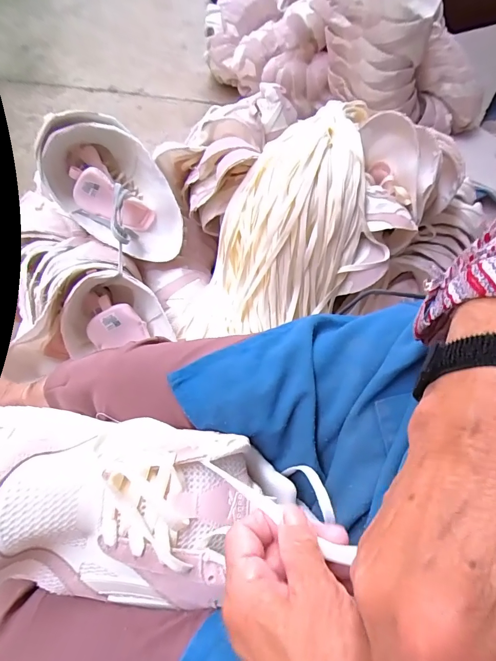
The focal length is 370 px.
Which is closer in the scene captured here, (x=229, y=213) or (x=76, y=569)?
(x=76, y=569)

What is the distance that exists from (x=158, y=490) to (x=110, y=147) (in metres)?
0.588

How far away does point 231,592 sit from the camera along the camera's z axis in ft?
0.616

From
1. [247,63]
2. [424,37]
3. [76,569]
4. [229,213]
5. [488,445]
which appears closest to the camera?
[488,445]

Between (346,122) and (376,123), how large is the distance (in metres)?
0.043

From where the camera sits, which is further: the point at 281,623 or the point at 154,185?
the point at 154,185

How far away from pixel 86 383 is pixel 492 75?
126.3 centimetres

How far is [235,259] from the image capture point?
22.15 inches

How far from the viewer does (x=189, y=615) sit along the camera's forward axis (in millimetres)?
244

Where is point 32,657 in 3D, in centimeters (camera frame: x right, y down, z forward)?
(-12.6, 19.1, 21.8)

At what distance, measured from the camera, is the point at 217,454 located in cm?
26.1

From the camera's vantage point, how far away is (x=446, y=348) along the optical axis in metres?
0.195

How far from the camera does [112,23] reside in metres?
1.306

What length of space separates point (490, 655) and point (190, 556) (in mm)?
172

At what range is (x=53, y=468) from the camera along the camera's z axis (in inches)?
9.00

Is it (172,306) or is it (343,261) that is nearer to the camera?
(343,261)

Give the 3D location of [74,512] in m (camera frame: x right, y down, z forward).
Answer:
(-0.105, 0.109, 0.224)

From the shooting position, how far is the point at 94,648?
214mm

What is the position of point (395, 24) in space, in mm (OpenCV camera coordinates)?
(308, -638, 778)

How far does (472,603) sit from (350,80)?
100.7cm

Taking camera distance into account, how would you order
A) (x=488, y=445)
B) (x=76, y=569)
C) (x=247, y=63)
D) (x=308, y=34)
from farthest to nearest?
(x=247, y=63) → (x=308, y=34) → (x=76, y=569) → (x=488, y=445)

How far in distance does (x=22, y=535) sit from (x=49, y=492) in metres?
0.024

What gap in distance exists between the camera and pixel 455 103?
92.5cm
